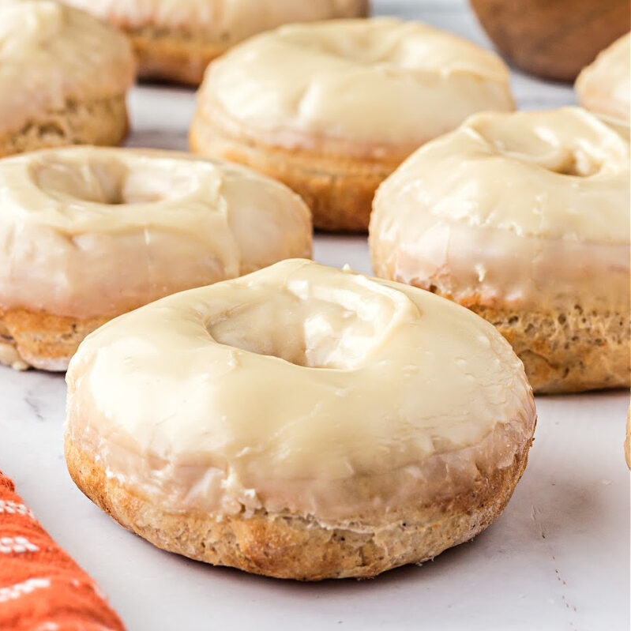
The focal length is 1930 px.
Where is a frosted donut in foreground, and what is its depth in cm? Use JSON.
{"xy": [300, 422], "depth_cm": 34.0}
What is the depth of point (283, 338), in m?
0.375
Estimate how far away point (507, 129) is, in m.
0.452
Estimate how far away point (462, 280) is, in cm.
41.3
